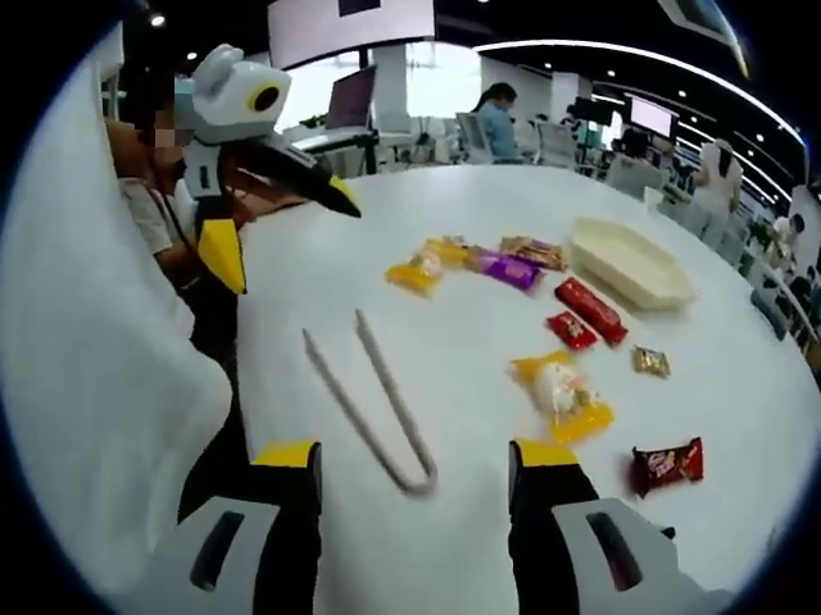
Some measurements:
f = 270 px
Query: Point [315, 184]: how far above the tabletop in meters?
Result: Its height is 0.098 metres.
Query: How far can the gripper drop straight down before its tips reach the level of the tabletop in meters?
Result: I'd estimate 0.024 metres.
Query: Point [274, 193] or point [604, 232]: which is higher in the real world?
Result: Point [274, 193] is higher.
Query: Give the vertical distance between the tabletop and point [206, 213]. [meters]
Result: It's 0.120 metres up.
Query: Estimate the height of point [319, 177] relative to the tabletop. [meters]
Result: It's 0.104 metres up.
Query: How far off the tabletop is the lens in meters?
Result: It's 0.151 metres up.
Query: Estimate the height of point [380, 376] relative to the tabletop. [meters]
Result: It's 0.000 metres up.
